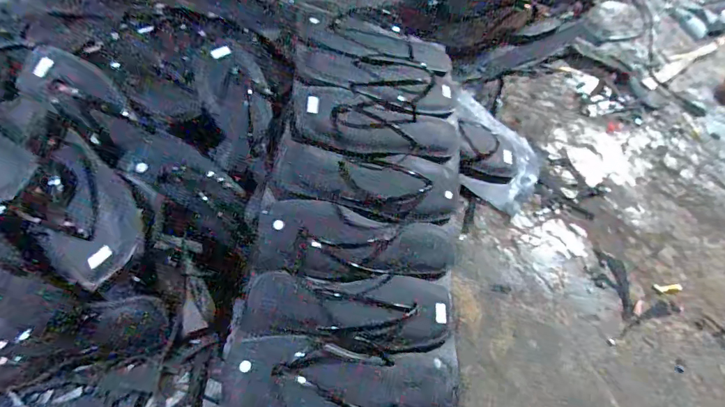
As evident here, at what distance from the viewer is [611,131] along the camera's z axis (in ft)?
2.51

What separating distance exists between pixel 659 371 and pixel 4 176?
0.85m

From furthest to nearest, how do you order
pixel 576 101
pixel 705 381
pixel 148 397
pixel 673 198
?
1. pixel 576 101
2. pixel 673 198
3. pixel 705 381
4. pixel 148 397

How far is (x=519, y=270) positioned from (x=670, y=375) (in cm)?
22.5

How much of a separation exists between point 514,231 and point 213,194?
0.44 meters

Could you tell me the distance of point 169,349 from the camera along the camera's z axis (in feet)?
1.71

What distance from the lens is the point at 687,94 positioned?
80.7cm

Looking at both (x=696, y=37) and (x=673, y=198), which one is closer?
(x=673, y=198)

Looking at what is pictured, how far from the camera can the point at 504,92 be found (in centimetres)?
78.3

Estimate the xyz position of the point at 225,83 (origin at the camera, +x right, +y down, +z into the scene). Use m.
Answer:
(-0.194, -0.170, 0.594)

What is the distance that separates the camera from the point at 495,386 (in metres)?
0.52

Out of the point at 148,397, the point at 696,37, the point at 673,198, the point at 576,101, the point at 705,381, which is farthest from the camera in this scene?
the point at 696,37

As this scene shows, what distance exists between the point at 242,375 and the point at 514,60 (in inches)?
28.24

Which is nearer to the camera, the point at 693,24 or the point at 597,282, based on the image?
the point at 597,282

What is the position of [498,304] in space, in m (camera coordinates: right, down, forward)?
(0.188, 0.140, 0.581)

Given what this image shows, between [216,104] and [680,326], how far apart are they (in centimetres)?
71.7

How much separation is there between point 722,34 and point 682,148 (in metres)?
0.37

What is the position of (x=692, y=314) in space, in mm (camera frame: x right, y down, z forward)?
(467, 157, 594)

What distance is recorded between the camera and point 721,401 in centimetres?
53.8

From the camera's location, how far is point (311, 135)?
22.81 inches

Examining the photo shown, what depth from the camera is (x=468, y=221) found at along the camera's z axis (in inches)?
25.06

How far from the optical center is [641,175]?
0.72 meters

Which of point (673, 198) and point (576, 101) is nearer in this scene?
point (673, 198)
